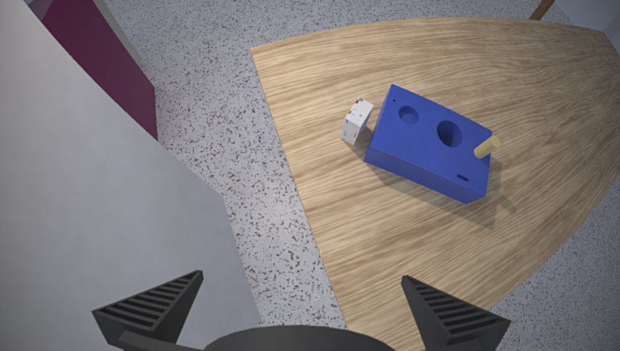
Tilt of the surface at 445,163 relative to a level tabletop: 0°
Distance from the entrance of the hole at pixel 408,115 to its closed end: 1.1 centimetres
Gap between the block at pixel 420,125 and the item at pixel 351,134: 1.4 centimetres
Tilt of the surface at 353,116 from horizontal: 0°
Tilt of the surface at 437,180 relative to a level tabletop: 90°
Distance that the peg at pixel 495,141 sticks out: 4.3 centimetres
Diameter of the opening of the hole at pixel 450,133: 4.4 centimetres
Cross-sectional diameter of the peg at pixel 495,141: 1.7 centimetres
